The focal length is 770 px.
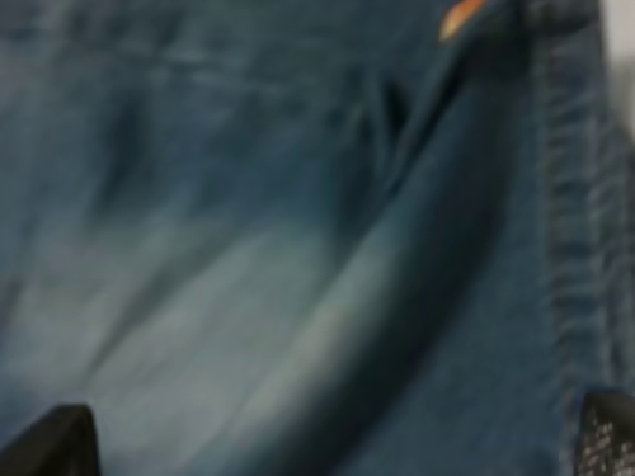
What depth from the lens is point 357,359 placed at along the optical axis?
262mm

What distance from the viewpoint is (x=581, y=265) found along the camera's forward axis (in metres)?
0.266

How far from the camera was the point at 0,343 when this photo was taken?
0.918 ft

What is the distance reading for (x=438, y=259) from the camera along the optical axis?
0.265 metres

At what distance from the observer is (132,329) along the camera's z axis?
27.9 cm

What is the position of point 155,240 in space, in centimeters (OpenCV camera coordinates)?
(-6.0, 0.1, 28.6)

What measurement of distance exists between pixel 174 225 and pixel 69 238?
4.0 centimetres

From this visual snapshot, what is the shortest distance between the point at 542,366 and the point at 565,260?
1.47 inches

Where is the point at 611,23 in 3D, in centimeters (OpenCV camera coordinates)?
(10.9, -7.9, 29.1)

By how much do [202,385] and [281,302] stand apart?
1.57 inches

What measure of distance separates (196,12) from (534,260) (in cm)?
15.9

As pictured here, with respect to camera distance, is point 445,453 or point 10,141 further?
point 10,141

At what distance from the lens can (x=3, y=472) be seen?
3.50 inches

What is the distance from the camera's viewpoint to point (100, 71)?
0.987ft

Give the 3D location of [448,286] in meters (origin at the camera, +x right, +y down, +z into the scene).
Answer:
(0.045, 0.017, 0.266)

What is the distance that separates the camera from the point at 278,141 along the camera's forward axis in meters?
0.289

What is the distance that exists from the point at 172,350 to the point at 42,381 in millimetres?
47

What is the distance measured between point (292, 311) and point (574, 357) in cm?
9.7

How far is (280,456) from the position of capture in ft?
0.854
